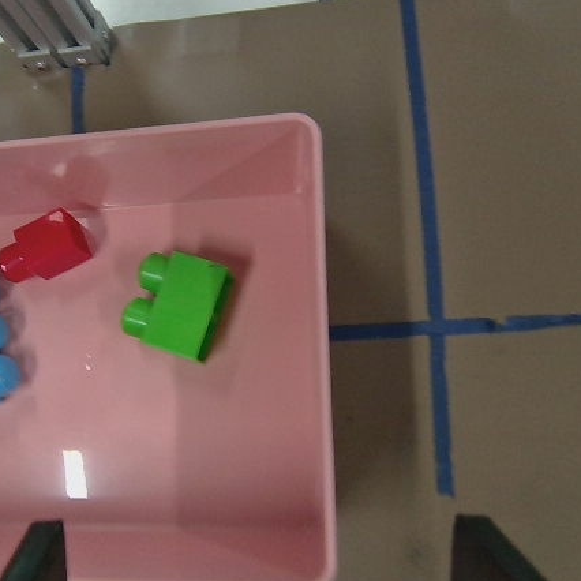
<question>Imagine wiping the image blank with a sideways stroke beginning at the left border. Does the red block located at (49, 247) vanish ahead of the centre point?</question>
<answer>yes</answer>
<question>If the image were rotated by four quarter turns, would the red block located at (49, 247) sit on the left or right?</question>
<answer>left</answer>
